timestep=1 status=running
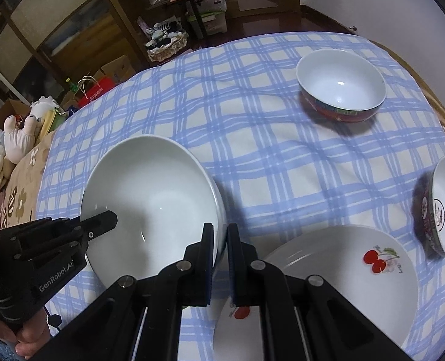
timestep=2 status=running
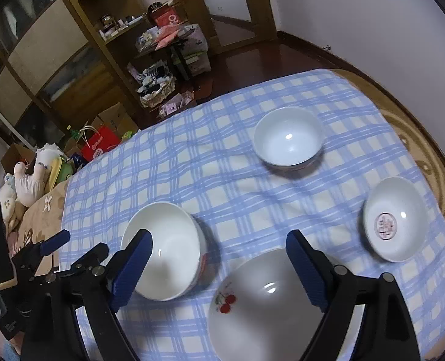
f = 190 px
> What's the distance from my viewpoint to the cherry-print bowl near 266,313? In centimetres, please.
approximately 19.2 cm
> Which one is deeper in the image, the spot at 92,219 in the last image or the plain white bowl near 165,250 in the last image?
the spot at 92,219 in the last image
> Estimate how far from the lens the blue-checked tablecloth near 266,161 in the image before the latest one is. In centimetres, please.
approximately 18.5 cm
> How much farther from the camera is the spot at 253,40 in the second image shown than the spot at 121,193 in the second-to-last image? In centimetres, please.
142.8 cm
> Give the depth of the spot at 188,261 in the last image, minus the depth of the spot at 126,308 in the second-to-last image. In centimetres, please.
20.7 cm
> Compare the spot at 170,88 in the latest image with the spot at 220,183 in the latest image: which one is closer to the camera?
the spot at 220,183 in the latest image
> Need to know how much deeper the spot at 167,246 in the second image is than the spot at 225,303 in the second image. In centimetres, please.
approximately 8.1 cm
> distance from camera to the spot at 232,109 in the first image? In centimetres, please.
approximately 22.2 cm
